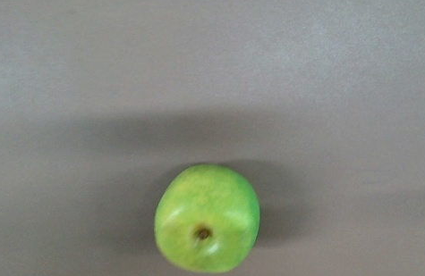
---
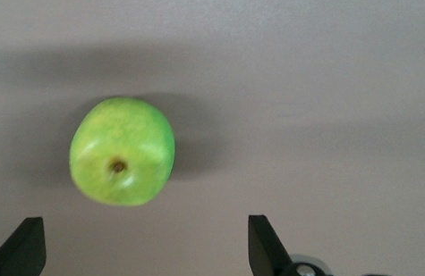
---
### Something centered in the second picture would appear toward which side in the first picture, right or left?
Right

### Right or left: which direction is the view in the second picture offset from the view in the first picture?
Right

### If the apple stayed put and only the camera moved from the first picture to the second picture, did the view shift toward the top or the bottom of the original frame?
The bottom

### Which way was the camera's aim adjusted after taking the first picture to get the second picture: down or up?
Down

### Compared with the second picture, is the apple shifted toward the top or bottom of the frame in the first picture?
Bottom

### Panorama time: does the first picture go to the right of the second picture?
No

